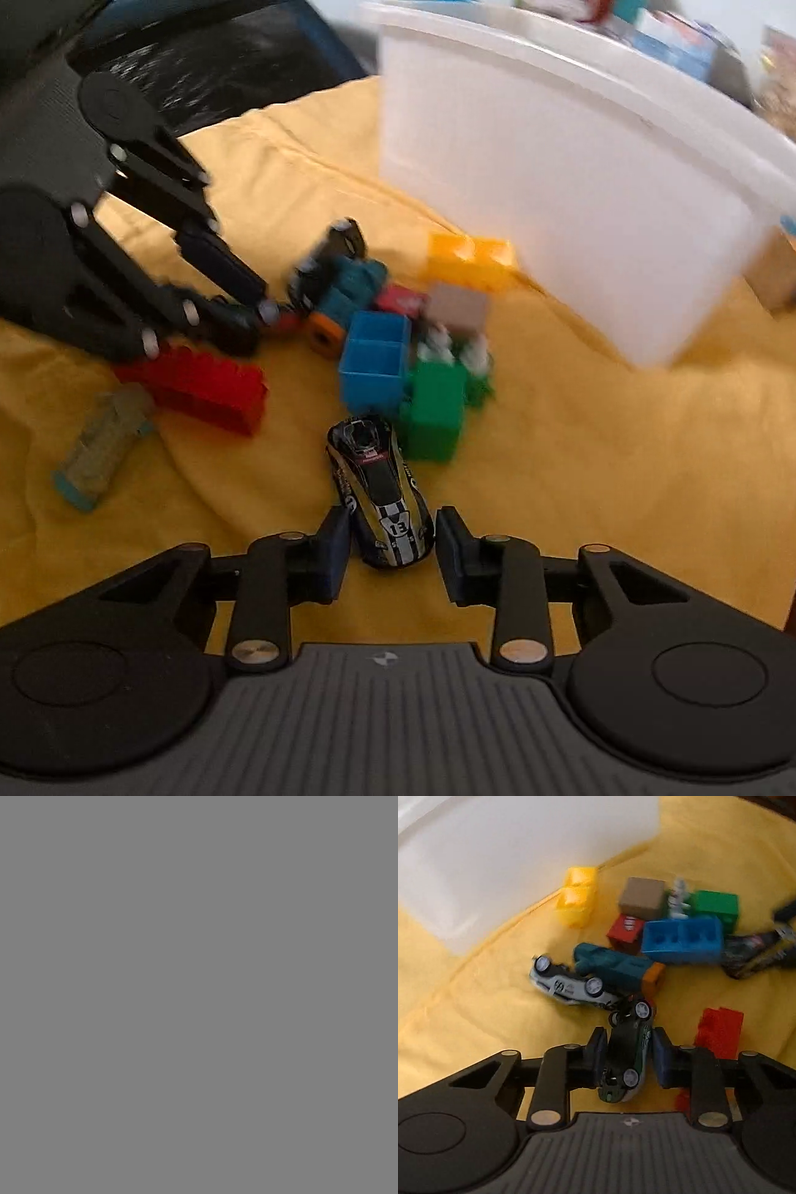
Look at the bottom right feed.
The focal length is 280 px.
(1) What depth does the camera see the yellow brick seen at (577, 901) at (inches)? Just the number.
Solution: 8.0
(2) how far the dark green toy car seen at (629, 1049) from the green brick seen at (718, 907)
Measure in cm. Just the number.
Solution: 10.5
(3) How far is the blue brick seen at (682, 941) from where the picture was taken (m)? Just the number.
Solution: 0.168
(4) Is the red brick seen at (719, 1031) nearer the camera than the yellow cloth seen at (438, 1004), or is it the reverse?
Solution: red brick
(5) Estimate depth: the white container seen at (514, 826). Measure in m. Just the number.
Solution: 0.160
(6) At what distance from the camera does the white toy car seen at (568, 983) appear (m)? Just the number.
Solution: 0.165
